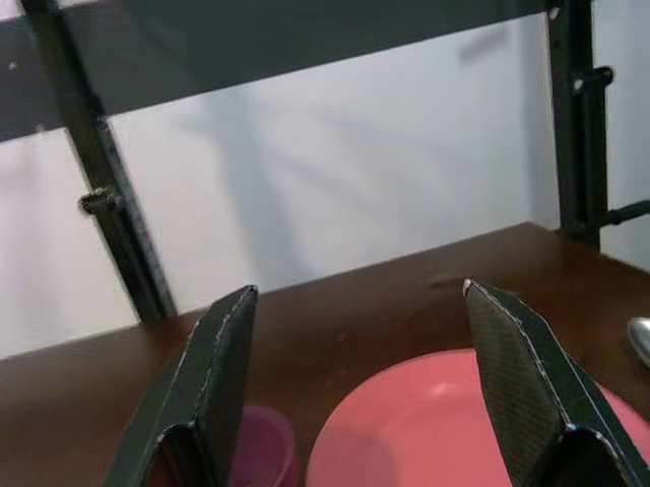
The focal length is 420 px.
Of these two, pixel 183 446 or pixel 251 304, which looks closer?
pixel 183 446

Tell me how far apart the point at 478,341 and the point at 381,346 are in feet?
1.029

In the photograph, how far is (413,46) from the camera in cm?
82.9

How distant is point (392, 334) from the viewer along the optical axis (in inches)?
16.68

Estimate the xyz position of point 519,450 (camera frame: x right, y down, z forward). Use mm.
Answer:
(36, 40, 78)

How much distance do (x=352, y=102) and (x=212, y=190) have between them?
339 millimetres

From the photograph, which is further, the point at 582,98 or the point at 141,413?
the point at 582,98

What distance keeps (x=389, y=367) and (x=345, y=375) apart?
40 mm

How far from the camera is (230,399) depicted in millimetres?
81

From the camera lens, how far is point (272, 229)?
2.902ft

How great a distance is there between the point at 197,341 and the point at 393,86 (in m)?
0.848

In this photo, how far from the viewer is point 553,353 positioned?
75mm

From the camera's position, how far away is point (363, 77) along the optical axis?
2.735 ft

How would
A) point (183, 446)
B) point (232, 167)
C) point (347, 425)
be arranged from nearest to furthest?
point (183, 446) → point (347, 425) → point (232, 167)

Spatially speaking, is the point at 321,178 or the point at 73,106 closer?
the point at 73,106

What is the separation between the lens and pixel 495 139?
898 millimetres

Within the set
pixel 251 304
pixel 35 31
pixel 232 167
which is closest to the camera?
pixel 251 304

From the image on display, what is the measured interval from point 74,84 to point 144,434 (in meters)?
0.712

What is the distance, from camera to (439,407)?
0.979ft

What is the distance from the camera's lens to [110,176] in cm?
66.0

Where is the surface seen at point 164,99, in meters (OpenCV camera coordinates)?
(-0.325, -0.272, 0.800)

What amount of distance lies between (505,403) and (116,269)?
0.726 metres

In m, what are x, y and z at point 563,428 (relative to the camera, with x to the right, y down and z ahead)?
(0.037, 0.030, 0.065)
